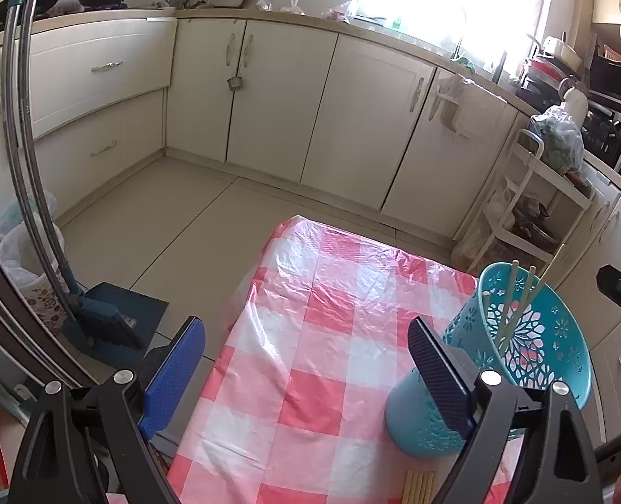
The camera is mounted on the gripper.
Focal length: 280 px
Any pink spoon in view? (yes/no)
no
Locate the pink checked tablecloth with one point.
column 307, row 357
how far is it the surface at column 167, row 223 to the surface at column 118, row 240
Around 20.0 cm, point to point.
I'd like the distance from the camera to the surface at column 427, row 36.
Looks like 106.6 cm.
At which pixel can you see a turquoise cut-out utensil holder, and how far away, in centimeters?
column 516, row 348, 18.6 cm
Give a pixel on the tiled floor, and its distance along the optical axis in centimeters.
column 162, row 221, 93.3 cm
